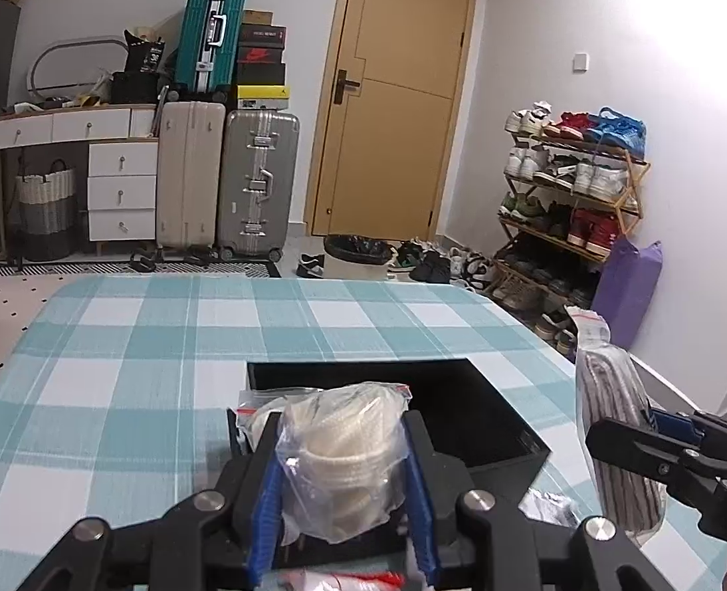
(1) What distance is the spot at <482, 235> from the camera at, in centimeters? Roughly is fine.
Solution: 247 centimeters
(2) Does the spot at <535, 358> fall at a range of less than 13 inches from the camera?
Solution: No
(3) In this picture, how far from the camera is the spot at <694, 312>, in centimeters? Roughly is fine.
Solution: 122 centimeters
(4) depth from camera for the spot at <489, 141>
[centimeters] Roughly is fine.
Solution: 237 centimeters
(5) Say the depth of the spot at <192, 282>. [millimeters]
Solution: 578 millimeters
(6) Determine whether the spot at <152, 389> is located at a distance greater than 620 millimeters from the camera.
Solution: No
